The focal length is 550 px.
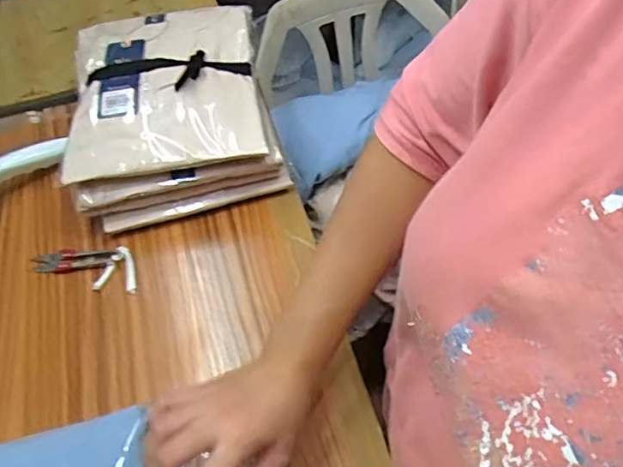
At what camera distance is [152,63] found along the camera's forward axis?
0.60m

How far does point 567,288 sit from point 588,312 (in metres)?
0.01

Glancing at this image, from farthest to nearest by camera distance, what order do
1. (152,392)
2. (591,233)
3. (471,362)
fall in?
(152,392), (471,362), (591,233)

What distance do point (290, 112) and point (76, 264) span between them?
502mm

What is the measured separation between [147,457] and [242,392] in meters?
0.07

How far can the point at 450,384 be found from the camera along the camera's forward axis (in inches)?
9.53

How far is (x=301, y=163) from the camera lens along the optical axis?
86.0cm

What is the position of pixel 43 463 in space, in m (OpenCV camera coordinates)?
(-0.213, 0.181, 0.447)

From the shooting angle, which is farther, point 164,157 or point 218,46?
point 218,46

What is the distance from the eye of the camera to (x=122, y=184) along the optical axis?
55.7cm

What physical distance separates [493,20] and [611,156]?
0.12 meters

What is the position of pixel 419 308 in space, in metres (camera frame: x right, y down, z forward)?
(0.050, 0.035, 0.262)

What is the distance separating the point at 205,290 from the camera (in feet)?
1.84

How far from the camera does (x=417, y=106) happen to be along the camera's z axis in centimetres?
37.3

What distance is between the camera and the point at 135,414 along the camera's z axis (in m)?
0.46

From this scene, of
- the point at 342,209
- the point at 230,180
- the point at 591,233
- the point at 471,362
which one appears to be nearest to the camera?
the point at 591,233

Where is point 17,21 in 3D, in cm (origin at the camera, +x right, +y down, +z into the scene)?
(-45.1, -32.4, 82.2)

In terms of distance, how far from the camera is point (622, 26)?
187 millimetres

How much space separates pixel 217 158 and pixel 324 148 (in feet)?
1.08

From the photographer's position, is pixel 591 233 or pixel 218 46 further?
pixel 218 46

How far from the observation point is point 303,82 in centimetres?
158.9

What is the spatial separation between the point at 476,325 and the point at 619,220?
0.233ft

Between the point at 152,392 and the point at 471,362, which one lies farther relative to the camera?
the point at 152,392
